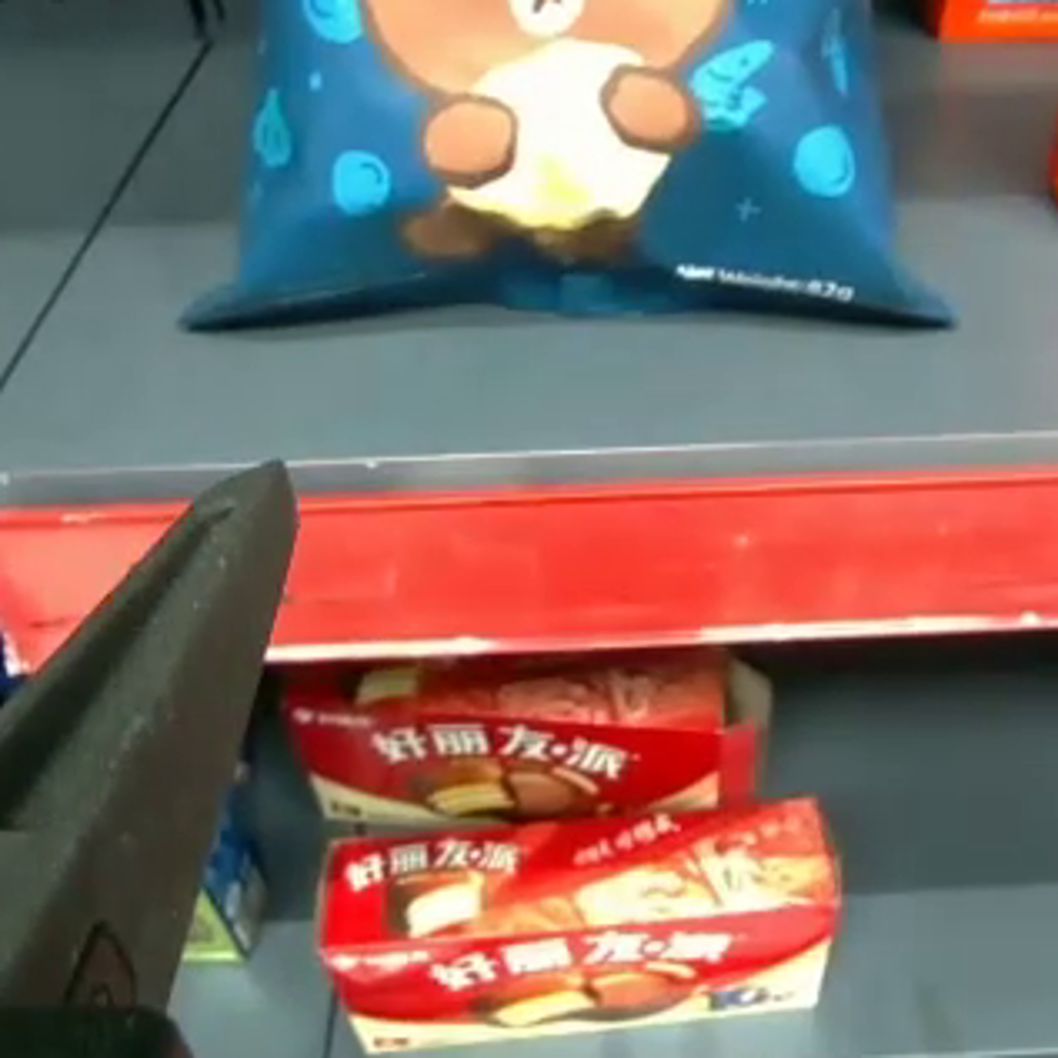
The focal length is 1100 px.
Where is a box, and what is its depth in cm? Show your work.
Position in the image: (555, 926)
Edge pixels: (321, 950), (836, 903)
Span in the image = √((836 − 321)² + (950 − 903)²) = 517 px
True span ≈ 23.7 cm
Depth = focal length × true span / span in the image = 1100 × 23.7 / 517 = 50.4 cm
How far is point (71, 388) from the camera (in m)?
0.286
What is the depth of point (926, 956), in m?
0.603
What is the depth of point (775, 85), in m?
0.255
